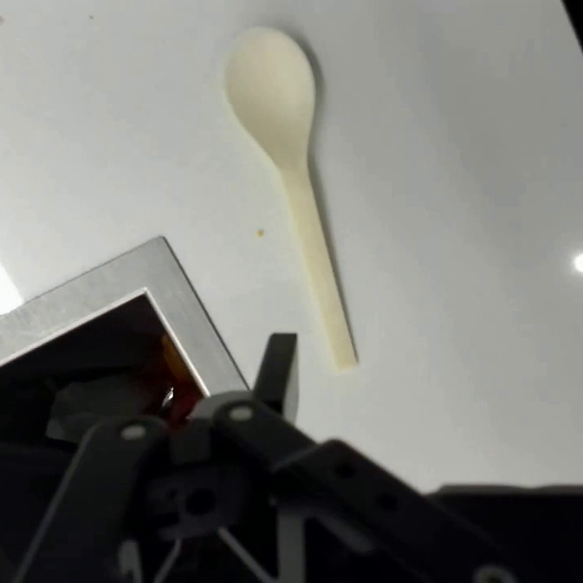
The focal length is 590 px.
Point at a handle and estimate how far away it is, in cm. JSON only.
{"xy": [305, 217], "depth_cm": 25.8}
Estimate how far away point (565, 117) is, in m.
0.27
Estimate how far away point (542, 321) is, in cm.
27.8
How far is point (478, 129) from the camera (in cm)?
26.5
